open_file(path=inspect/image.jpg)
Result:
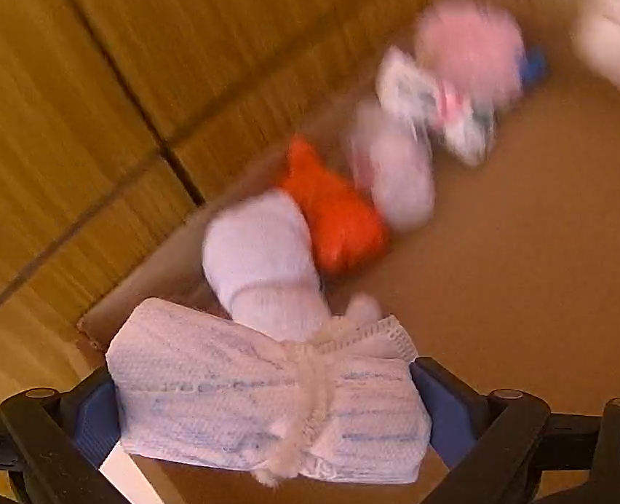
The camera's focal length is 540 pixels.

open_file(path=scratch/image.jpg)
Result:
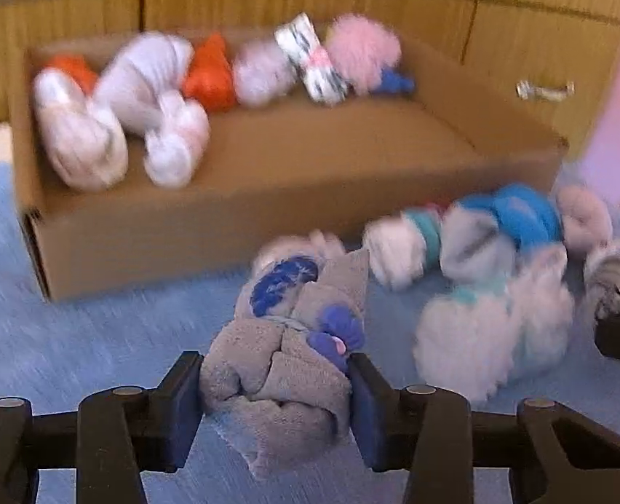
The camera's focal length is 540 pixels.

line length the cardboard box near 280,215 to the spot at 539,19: 45 centimeters
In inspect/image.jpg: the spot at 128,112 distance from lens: 22 centimeters
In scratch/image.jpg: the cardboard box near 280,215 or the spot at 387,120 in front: The cardboard box near 280,215
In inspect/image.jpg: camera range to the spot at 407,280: 22 centimeters
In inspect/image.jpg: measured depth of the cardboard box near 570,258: 20 centimeters
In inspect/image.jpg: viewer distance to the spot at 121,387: 12 centimeters
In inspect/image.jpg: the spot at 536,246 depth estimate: 21 centimeters
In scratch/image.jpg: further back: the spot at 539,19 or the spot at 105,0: The spot at 539,19
